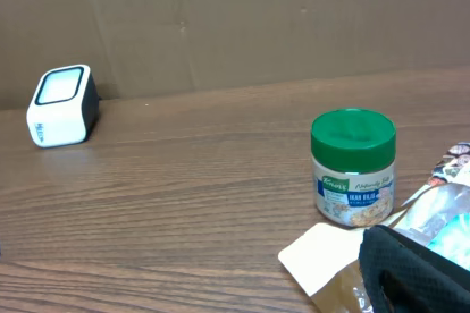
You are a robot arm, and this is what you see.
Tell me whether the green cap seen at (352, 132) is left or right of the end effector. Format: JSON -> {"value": "right"}
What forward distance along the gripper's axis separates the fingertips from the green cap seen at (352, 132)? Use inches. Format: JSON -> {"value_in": 7.6}
